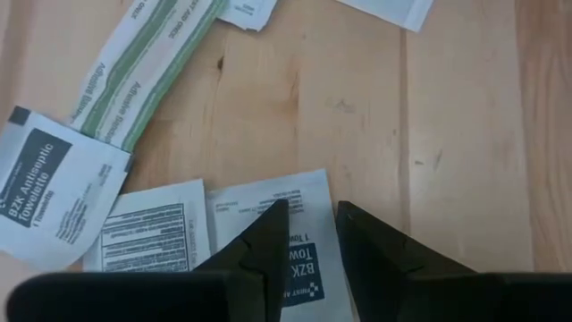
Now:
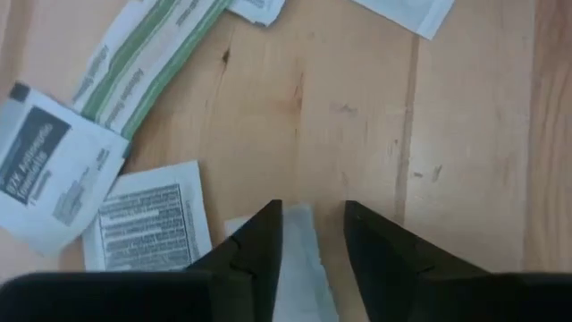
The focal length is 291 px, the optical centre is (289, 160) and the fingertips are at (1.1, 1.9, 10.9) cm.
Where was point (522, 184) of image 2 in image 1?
[522, 165]
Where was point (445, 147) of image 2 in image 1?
[444, 131]
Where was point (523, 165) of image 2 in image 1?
[521, 143]
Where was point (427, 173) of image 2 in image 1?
[428, 161]
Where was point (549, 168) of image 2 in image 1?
[547, 145]
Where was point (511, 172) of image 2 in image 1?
[510, 152]
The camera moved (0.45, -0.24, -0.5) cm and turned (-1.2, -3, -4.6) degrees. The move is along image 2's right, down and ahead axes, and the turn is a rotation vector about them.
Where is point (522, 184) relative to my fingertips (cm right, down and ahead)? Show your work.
Same point in image 1: (522, 165)
Lens distortion: small
Without the rotation = (522, 165) rotated by (1.2, 3, 4.6) degrees = (547, 179)
Parallax in x = 547 - 522 = 25 px
Pixels from centre = 547 - 289 = 258 px
Depth = (focal length * move right - pixels from centre * move ahead) / parallax = (291 * 0.45 - 258 * (-0.5)) / 25 = (130.95 - (-129)) / 25 = 259.95 / 25 = 10.4 cm
Right of the camera = (x - centre x) * depth / focal length = (522 - 289) * 10.4 / 291 = 8.3 cm
Down from the camera = (y - centre y) * depth / focal length = (184 - 160) * 10.4 / 291 = 0.9 cm
Offset = (right, down, depth) - fingertips = (8.3, 0.9, 10.4) - (1.1, 1.9, 10.9) = (7.2, -1.0, -0.5) cm
Between the fingers? no
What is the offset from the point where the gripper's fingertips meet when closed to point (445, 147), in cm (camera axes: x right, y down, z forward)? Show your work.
Same point in image 1: (444, 131)
Lens distortion: small
Without the rotation = (444, 131) rotated by (1.2, 3, 4.6) degrees = (467, 137)
Parallax in x = 467 - 445 = 22 px
Pixels from centre = 467 - 289 = 178 px
Depth = (focal length * move right - pixels from centre * move ahead) / parallax = (291 * 0.45 - 178 * (-0.5)) / 22 = (130.95 - (-89)) / 22 = 219.95 / 22 = 10.0 cm
Right of the camera = (x - centre x) * depth / focal length = (445 - 289) * 10.0 / 291 = 5.4 cm
Down from the camera = (y - centre y) * depth / focal length = (147 - 160) * 10.0 / 291 = -0.4 cm
Offset = (right, down, depth) - fingertips = (5.4, -0.4, 10.0) - (1.1, 1.9, 10.9) = (4.3, -2.3, -0.9) cm
Between the fingers? no
